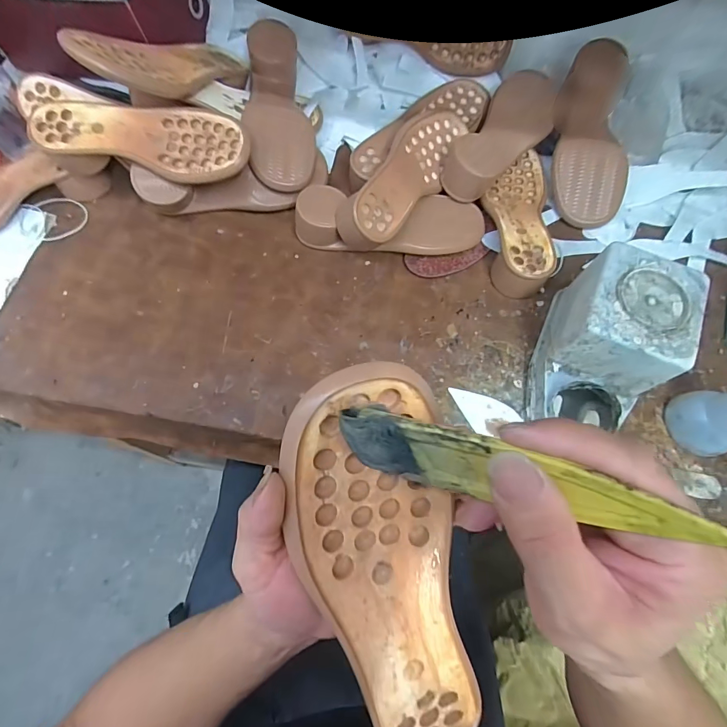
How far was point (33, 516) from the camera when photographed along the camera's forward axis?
104.1 centimetres

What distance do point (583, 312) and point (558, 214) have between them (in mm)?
235

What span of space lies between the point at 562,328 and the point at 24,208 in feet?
2.24

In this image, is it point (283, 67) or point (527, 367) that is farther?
point (283, 67)

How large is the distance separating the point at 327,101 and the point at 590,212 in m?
0.40

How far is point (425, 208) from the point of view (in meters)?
0.69

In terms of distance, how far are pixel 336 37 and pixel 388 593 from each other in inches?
27.31

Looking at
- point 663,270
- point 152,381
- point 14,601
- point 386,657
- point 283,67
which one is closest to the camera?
point 386,657

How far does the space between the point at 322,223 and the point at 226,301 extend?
5.96 inches

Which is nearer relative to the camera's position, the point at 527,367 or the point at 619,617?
the point at 619,617

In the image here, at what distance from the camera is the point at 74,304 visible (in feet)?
1.57

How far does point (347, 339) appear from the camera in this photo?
18.67 inches

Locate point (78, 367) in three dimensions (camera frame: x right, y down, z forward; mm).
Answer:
(-328, 4, 454)

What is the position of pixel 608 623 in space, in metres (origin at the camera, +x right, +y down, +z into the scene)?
(0.084, 0.089, 0.135)

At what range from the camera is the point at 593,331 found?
36.3 cm

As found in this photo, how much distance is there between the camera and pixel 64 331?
47.1cm

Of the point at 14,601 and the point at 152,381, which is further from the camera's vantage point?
the point at 14,601

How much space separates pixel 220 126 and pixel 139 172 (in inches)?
4.38

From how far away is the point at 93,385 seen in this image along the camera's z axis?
446mm

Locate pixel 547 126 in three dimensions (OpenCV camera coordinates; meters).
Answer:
(0.253, -0.326, 0.545)

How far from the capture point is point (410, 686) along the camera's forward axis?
221mm

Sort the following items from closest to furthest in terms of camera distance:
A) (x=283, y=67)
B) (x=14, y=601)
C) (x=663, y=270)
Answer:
(x=663, y=270), (x=283, y=67), (x=14, y=601)

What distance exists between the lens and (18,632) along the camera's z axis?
3.120 ft
